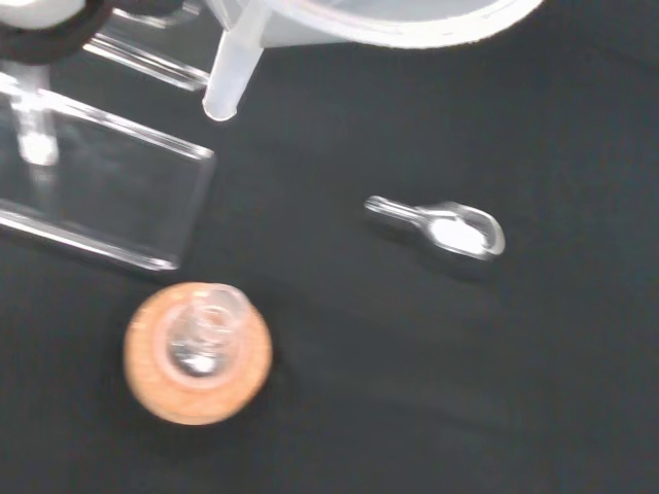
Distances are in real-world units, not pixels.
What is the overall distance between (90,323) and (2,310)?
4.7cm

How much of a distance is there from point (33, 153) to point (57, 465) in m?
0.190

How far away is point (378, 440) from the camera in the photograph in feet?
1.311

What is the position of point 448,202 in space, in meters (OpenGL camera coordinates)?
(0.092, 0.036, -0.497)

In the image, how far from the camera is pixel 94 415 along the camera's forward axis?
354mm

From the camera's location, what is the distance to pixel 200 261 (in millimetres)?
410

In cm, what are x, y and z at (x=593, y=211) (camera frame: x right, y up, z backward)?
(22.4, 3.2, -54.4)

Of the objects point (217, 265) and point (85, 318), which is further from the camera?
point (217, 265)

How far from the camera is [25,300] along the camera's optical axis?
367mm

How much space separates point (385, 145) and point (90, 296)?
249mm

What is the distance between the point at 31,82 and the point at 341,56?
0.261m

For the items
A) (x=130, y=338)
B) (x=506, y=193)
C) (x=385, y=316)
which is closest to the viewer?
(x=130, y=338)

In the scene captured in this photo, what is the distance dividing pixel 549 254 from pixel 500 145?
103mm

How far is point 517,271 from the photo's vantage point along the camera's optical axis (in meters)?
0.491

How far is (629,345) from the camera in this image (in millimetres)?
496

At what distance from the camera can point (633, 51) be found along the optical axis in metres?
0.657

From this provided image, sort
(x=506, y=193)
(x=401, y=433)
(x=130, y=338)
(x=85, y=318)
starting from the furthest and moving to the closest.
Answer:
(x=506, y=193) > (x=401, y=433) > (x=85, y=318) > (x=130, y=338)

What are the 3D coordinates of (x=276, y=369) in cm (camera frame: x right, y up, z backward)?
(-3.5, -7.7, -39.7)

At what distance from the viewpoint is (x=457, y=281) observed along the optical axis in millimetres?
469

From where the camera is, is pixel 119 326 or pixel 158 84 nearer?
pixel 119 326

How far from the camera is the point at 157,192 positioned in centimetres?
42.0

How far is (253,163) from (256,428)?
18.6 cm

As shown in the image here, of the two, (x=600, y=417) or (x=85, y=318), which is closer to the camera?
(x=85, y=318)
